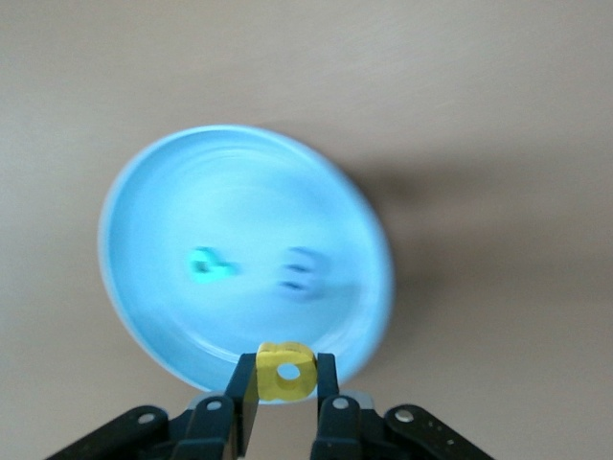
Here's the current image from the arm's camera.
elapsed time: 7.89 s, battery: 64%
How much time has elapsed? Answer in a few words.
7.89 seconds
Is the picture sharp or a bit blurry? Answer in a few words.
A bit blurry
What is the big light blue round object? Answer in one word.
Plate
So how far away from us is point (9, 139) in this picture? No need to be exact. Spell it out.
Twenty-seven centimetres.
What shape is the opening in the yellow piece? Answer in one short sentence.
The opening is round.
